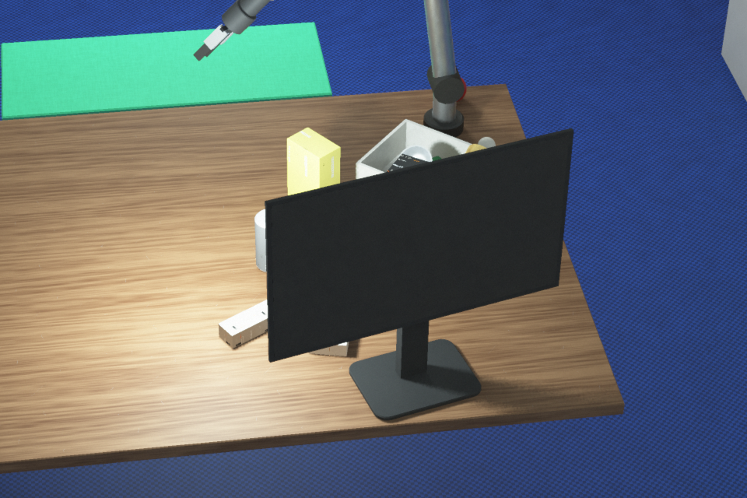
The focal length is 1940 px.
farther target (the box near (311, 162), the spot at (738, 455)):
The spot at (738, 455).
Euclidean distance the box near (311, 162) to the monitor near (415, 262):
0.58 m.
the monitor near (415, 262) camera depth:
3.53 m.
